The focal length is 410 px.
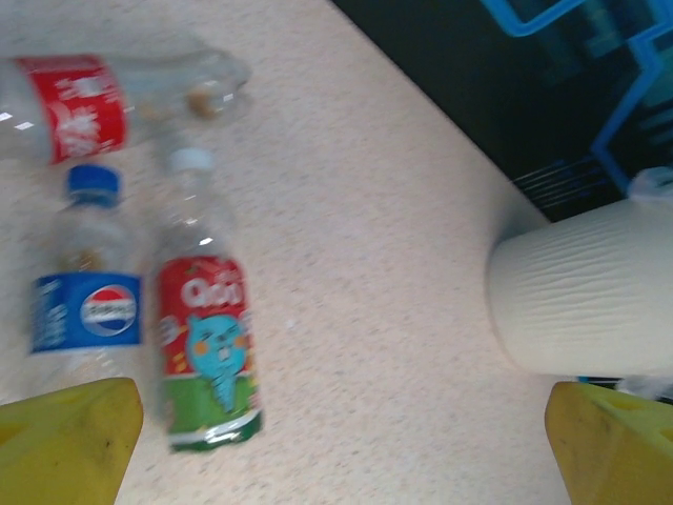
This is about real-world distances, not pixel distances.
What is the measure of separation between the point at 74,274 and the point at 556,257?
0.545 metres

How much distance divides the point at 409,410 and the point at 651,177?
1.379 ft

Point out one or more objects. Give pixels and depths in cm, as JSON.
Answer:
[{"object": "small bottles", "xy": [204, 336], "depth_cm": 25.7}, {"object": "bin", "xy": [588, 304], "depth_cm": 49.9}]

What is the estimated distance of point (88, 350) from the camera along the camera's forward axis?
0.214 m

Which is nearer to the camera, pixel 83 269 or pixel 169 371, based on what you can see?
pixel 83 269

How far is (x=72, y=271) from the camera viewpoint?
226 millimetres

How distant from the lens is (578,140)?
66.9 cm

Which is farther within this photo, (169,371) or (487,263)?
(487,263)

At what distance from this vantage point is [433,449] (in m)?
0.455

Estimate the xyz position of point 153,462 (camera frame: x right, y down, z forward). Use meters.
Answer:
(-0.123, 0.141, 0.272)

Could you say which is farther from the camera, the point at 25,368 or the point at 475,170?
the point at 475,170

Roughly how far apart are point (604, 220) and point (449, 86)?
0.289 m

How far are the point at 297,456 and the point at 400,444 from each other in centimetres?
13.1

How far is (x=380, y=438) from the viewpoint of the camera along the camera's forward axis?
40.8 centimetres

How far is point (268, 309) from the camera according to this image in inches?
14.17

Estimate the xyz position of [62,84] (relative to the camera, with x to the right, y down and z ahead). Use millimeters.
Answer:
(-157, -96, 231)

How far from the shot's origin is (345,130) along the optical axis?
1.592 ft

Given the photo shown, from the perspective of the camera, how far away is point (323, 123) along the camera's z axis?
18.23 inches
